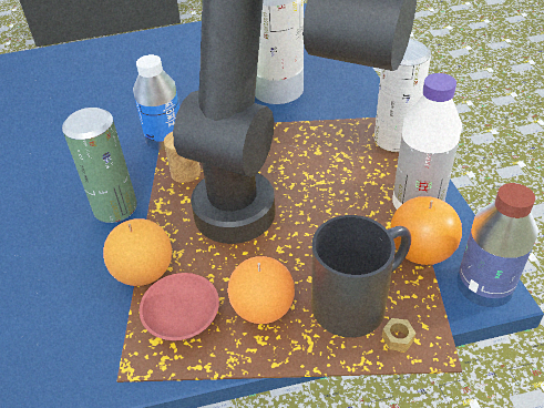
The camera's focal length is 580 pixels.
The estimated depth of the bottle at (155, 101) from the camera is 706 mm.
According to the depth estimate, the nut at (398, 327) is 552 mm from the camera.
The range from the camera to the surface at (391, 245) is 510 mm.
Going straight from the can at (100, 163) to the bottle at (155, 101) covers 136 mm.
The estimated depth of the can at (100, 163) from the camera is 606 mm.
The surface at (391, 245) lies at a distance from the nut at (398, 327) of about 92 mm.
